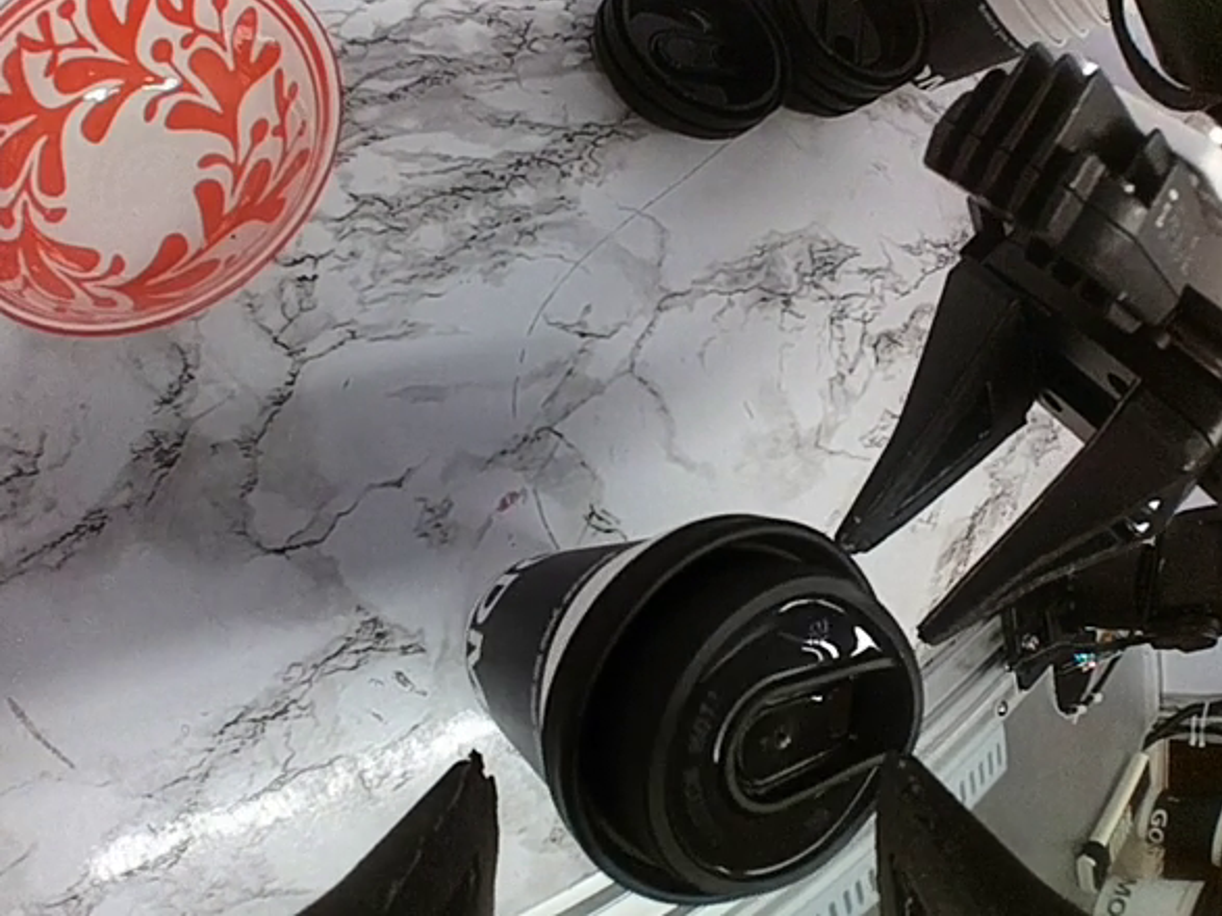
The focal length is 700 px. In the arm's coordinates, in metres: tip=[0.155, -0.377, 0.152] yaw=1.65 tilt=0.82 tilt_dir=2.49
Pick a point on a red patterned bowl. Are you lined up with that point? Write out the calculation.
Red patterned bowl: at (173, 94)
Going straight down, the gripper lands at: (600, 752)
Gap right in the image ≈ -0.102 m
Gap up in the image ≈ 0.167 m
Image right, in the arm's axes = (cos(yaw), sin(yaw)) = (cos(1.65), sin(1.65)) = (-0.079, 0.997)
Image up, in the arm's axes = (-sin(yaw), cos(yaw)) = (-0.997, -0.079)
Move = gap right × image right + gap up × image up = -0.102 × (-0.079, 0.997) + 0.167 × (-0.997, -0.079) = (-0.158, -0.115) m
Target = tip + move = (0.155, -0.377) + (-0.158, -0.115) = (-0.003, -0.492) m
Distance to move = √((-0.158)² + (-0.115)²) = 0.195 m
Lined up (within 0.02 m)? 0.195 ≥ 0.02, so no
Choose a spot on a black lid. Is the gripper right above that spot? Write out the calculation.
Black lid: at (688, 51)
Going straight down, the gripper lands at: (600, 752)
Gap right in the image ≈ 0.093 m
Gap up in the image ≈ 0.245 m
Image right, in the arm's axes = (cos(yaw), sin(yaw)) = (cos(1.65), sin(1.65)) = (-0.079, 0.997)
Image up, in the arm's axes = (-sin(yaw), cos(yaw)) = (-0.997, -0.079)
Move = gap right × image right + gap up × image up = 0.093 × (-0.079, 0.997) + 0.245 × (-0.997, -0.079) = (-0.252, 0.073) m
Target = tip + move = (0.155, -0.377) + (-0.252, 0.073) = (-0.097, -0.304) m
Distance to move = √((-0.252)² + 0.073²) = 0.262 m
Lined up (within 0.02 m)? 0.262 ≥ 0.02, so no
